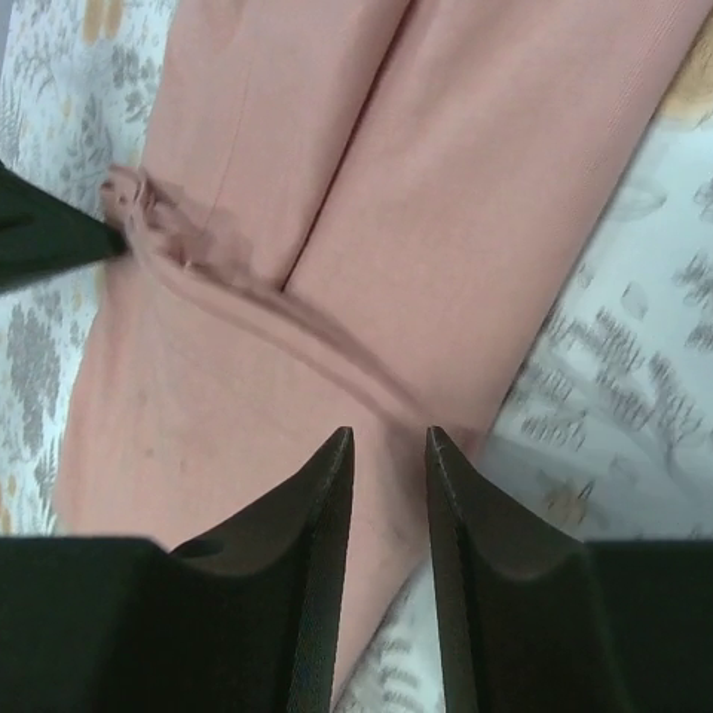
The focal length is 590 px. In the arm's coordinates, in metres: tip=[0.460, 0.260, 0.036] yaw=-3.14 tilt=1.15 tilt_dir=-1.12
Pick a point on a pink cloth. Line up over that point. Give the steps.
Pink cloth: at (358, 214)
Where the gripper would land: (416, 437)
Offset right in the image ≈ -0.023 m
Offset up in the image ≈ 0.067 m
Image right, in the arm's axes = (cos(yaw), sin(yaw)) = (cos(-3.14), sin(-3.14)) = (-1.000, -0.002)
Image up, in the arm's axes = (-sin(yaw), cos(yaw)) = (0.002, -1.000)
Move = offset right · image right + offset up · image up = -0.023 · (-1.000, -0.002) + 0.067 · (0.002, -1.000) = (0.023, -0.067) m
Target = tip + move = (0.460, 0.260) + (0.023, -0.067) = (0.483, 0.193) m
Length of the move = √(0.023² + (-0.067)²) = 0.071 m
Lined up before the move (within 0.02 m)? 0.071 ≥ 0.02, so no
